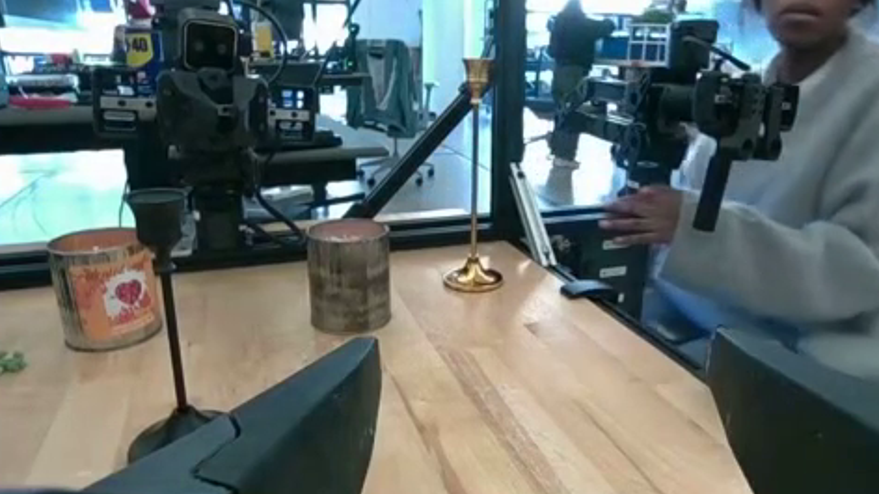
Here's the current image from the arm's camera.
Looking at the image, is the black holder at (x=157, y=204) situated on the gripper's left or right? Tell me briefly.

Confirmed: left.

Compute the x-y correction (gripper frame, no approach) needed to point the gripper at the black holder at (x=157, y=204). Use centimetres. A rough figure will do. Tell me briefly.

The gripper should go 19 cm left and 3 cm down.

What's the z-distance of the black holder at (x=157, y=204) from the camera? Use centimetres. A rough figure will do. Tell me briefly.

That's 33 cm.

